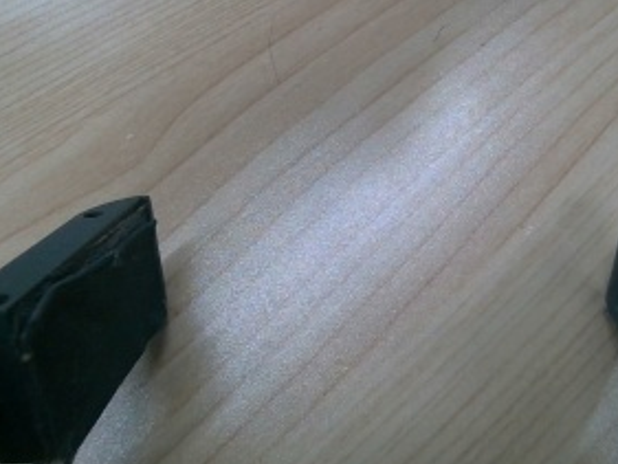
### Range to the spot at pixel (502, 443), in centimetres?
Seen from the camera, the spot at pixel (502, 443) lies at a depth of 8.5 cm.

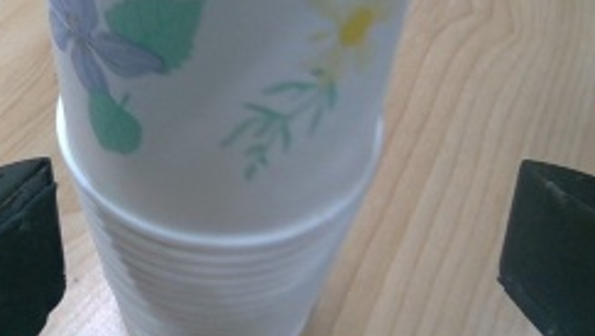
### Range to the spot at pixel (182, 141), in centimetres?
Seen from the camera, the spot at pixel (182, 141) lies at a depth of 8.5 cm.

